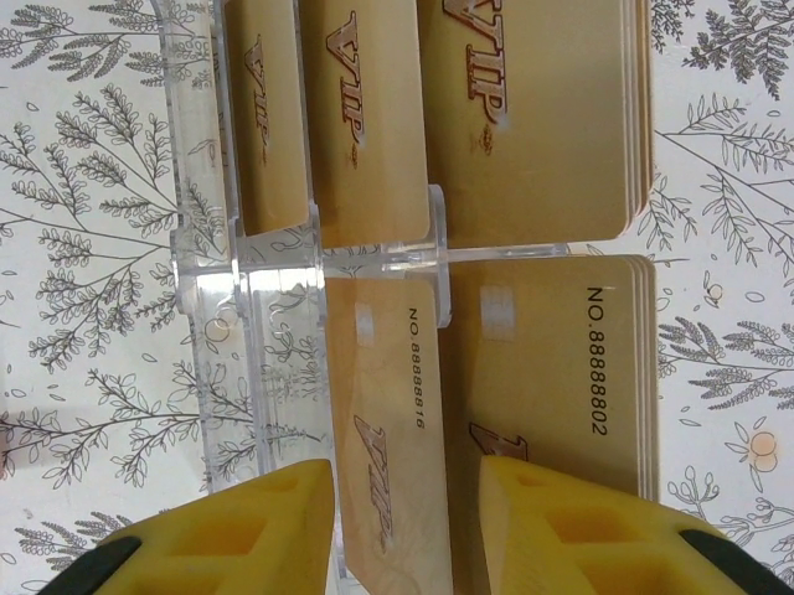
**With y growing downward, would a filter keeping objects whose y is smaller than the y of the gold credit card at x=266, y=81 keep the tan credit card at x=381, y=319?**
no

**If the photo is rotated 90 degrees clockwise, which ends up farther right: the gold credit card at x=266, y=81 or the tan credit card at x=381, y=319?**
the gold credit card

